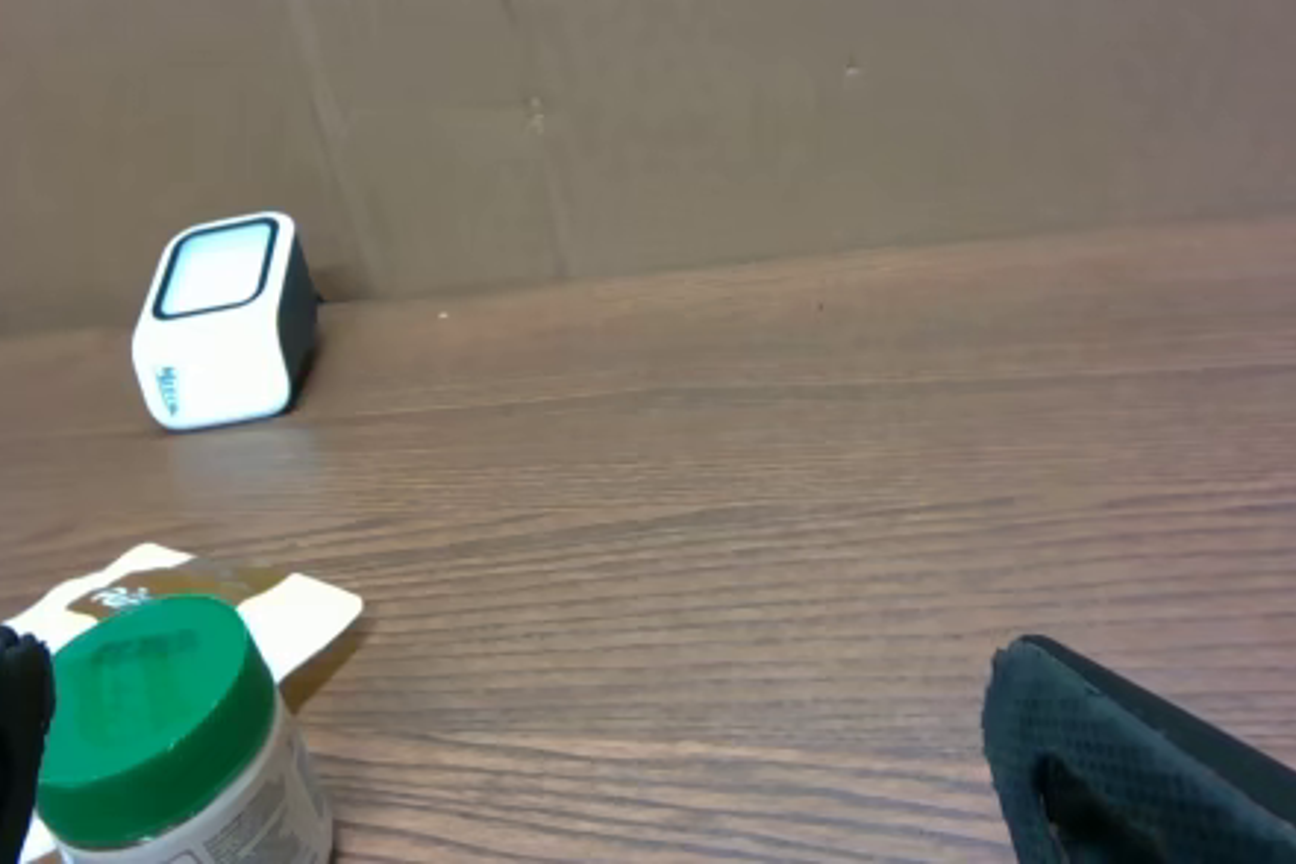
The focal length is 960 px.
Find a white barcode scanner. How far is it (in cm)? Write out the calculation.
Pixel: (227, 318)
Edges: (132, 338), (317, 305)
Span in the image = √((317 - 132)² + (338 - 305)²) = 188 px
Physical span ≈ 11.5 cm
Distance from the camera = focal length · physical span / span in the image = 960 · 11.5 / 188 = 58.7 cm
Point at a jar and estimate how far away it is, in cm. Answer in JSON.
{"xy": [174, 765], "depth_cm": 23.3}
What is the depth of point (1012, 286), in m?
0.53
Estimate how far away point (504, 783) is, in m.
0.30
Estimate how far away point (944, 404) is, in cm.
44.4
